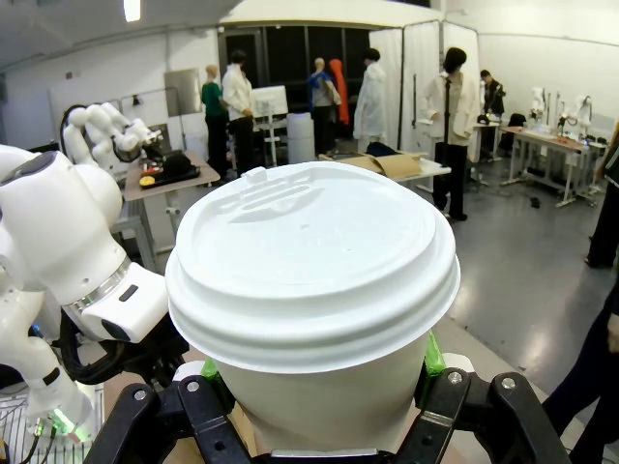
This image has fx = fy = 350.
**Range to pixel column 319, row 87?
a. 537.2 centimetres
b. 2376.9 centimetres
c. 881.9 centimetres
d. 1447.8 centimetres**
a

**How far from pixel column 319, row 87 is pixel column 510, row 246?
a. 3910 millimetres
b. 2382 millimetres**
a

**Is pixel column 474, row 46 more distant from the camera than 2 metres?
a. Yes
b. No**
a

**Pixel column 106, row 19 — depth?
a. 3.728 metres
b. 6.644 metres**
a

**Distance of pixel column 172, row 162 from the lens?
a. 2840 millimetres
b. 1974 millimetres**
b

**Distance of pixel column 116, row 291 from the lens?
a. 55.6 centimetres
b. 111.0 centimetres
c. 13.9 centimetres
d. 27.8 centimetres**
d

